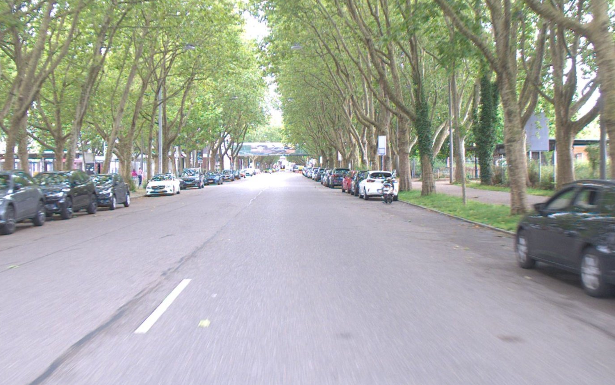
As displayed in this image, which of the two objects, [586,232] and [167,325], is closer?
[167,325]

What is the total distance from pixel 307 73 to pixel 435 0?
51685 mm

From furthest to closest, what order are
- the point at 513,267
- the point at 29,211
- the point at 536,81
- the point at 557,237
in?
the point at 536,81
the point at 29,211
the point at 513,267
the point at 557,237

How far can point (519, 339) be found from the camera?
663 centimetres

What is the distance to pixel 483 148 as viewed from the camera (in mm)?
51453

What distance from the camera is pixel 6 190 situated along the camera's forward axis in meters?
19.2

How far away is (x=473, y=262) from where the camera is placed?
40.6 feet

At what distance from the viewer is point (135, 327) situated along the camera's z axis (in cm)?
693

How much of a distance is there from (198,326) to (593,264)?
5386 mm

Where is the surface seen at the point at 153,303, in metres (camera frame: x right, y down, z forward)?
(-1.74, 1.18, 8.16)

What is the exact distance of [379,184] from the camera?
36501 millimetres

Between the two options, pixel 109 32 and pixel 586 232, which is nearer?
pixel 586 232

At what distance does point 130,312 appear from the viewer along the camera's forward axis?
7.68 meters

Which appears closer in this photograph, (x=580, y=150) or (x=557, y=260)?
(x=557, y=260)

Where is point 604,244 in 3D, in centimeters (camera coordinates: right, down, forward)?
(366, 60, 894)

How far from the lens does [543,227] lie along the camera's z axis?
1100 cm

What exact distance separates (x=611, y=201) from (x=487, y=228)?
1093 centimetres

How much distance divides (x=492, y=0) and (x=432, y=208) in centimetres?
894

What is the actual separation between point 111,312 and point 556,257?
6.46 meters

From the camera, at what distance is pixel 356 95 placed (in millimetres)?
60751

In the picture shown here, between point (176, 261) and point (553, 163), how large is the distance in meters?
33.5

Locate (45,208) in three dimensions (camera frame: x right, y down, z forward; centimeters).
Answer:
(-795, 47, 2180)

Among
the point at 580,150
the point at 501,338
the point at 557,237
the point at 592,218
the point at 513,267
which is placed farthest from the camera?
the point at 580,150
